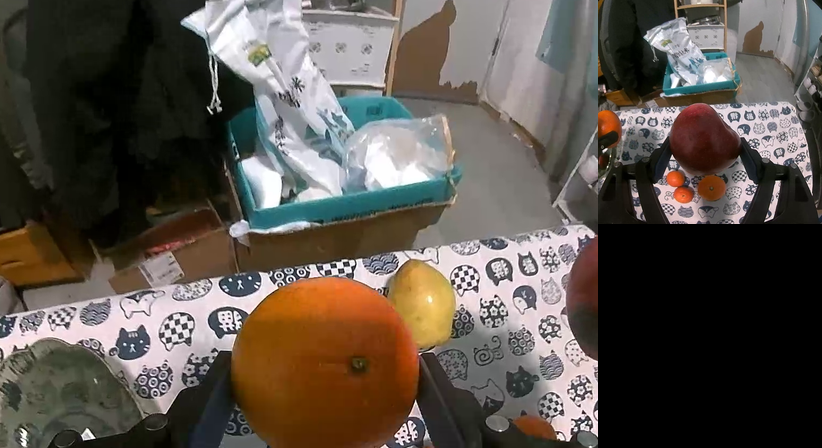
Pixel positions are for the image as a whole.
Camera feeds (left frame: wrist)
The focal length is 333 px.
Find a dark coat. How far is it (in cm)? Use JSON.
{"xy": [109, 67], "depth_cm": 30.8}
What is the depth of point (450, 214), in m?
1.001
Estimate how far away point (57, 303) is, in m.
0.668
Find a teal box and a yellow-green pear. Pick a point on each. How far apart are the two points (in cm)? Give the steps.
Teal box: pixel (342, 213), depth: about 47.0 cm
Yellow-green pear: pixel (421, 302), depth: about 27.6 cm
Gap across the image: about 12.3 cm
Depth gap = 47.0 - 27.6 = 19.4 cm
Total distance = sqrt(gap across the image^2 + depth gap^2) = sqrt(12.3^2 + 19.4^2) = 23.0 cm
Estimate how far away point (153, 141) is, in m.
0.471
